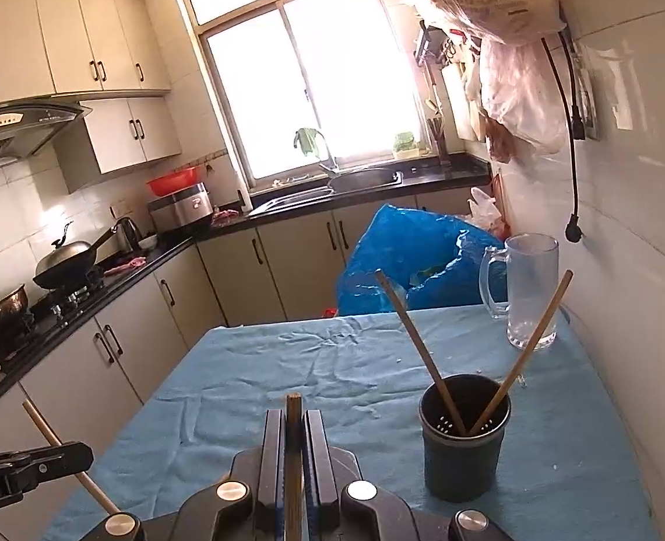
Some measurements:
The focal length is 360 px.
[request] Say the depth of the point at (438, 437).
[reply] The point at (438, 437) lies at roughly 0.25 m from the camera.
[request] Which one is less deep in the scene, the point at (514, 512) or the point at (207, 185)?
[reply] Of the point at (207, 185) and the point at (514, 512), the one nearer the lens is the point at (514, 512).
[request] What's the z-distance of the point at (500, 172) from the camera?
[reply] The point at (500, 172) is at a depth of 1.17 m.
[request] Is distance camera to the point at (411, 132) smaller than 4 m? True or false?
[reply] true
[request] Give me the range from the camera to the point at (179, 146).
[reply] Seen from the camera, the point at (179, 146) lies at a depth of 2.10 m.
